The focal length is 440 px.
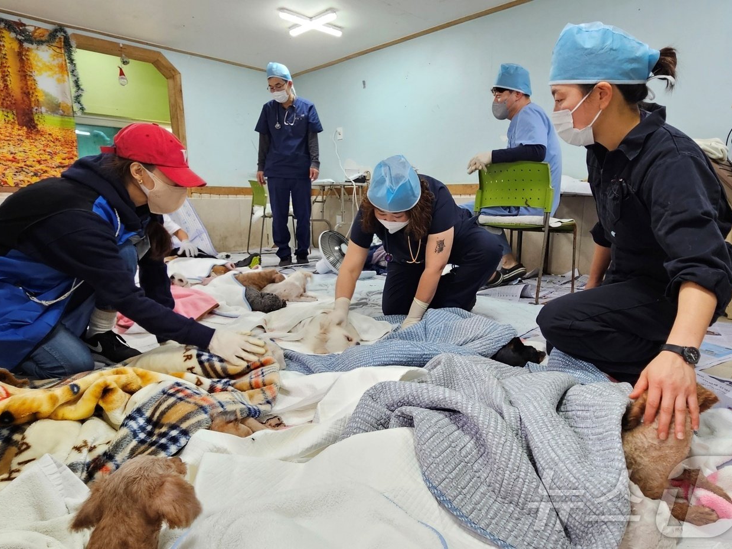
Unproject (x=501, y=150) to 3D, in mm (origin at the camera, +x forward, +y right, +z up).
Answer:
(2399, 734, 673)

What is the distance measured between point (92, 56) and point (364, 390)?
5651mm

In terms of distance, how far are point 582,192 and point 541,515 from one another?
2.77m

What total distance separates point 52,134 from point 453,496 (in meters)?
4.92

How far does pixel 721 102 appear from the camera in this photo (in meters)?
2.73

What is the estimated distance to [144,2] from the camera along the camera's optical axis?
11.9 feet

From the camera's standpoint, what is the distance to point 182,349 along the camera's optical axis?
1.17m

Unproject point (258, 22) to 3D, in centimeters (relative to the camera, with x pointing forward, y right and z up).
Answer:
(407, -102, 238)

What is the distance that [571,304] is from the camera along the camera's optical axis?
3.78 ft

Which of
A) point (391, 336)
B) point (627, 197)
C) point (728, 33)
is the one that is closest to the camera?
point (627, 197)

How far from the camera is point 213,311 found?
198 cm

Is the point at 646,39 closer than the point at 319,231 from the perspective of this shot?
Yes

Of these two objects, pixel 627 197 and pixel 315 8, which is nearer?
pixel 627 197

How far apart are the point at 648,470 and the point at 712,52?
3.19 m

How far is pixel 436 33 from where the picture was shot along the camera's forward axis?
4.19 m

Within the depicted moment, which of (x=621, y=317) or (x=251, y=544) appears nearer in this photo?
(x=251, y=544)

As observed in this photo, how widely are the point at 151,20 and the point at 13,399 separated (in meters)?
4.37

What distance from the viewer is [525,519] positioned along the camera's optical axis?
0.60m

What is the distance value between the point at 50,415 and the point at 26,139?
426 centimetres

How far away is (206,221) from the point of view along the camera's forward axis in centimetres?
494

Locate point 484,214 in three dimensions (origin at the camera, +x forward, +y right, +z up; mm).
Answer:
(2662, 715, 362)

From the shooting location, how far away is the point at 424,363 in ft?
3.91

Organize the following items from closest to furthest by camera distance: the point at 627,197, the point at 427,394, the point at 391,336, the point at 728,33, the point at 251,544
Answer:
1. the point at 251,544
2. the point at 427,394
3. the point at 627,197
4. the point at 391,336
5. the point at 728,33
